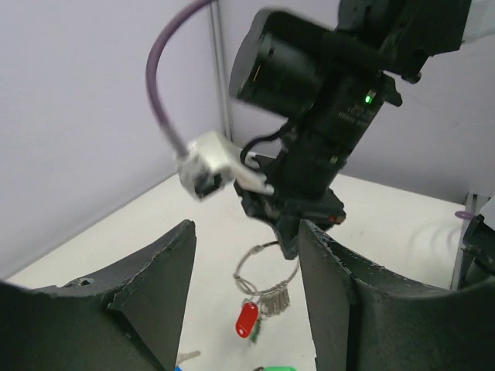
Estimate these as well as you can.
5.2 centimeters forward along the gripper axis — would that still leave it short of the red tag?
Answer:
No
